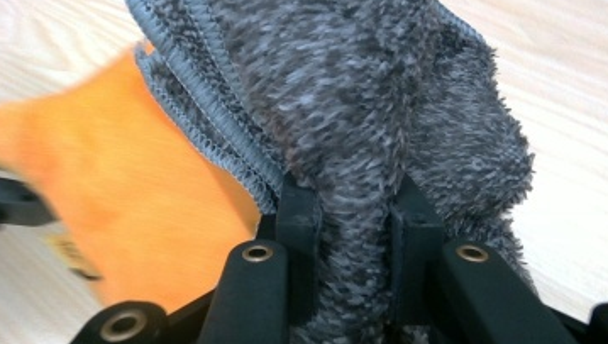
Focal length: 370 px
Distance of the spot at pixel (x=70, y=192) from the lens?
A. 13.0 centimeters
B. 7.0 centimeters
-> A
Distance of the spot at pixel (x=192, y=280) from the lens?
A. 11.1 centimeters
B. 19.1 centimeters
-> A
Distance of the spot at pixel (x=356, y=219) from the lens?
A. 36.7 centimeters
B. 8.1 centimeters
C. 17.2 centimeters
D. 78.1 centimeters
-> B
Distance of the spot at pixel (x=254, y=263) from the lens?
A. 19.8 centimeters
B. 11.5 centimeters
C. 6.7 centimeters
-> C
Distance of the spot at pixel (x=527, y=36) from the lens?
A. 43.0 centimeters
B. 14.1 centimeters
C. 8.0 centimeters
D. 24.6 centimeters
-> D
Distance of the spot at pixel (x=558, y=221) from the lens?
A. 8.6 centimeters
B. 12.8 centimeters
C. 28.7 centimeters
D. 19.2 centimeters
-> D
